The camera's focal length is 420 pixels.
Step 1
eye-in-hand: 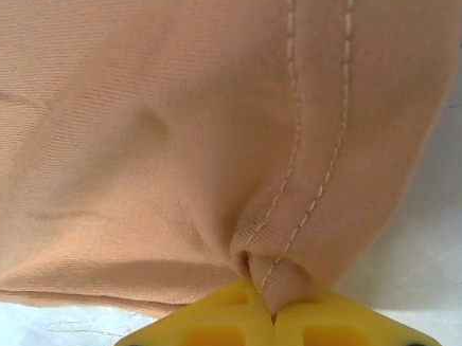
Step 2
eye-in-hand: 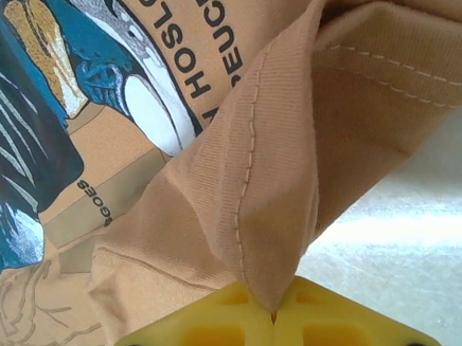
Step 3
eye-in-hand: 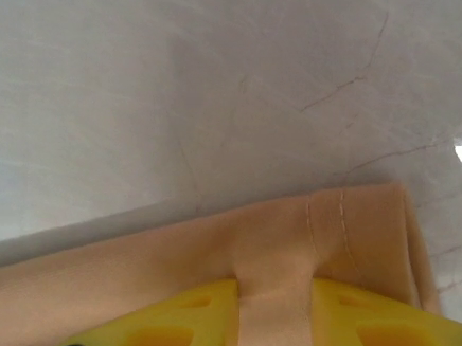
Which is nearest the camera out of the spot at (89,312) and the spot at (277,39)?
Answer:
spot at (277,39)
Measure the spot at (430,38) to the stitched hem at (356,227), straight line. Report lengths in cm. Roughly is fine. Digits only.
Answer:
4
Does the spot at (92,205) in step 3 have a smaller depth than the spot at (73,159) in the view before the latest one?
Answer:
Yes
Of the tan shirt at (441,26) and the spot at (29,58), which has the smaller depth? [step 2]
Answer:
tan shirt at (441,26)
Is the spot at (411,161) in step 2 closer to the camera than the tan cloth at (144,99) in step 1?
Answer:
No
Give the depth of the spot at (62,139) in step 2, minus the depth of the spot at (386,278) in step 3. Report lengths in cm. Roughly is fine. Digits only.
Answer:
8
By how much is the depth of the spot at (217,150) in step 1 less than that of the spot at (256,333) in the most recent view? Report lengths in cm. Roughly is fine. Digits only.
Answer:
2
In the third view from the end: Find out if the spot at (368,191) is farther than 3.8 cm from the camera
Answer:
Yes
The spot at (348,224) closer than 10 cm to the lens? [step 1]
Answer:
Yes
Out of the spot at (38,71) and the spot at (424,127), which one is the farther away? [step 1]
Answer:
spot at (38,71)
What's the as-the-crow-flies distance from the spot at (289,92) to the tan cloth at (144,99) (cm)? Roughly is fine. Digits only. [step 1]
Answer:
3
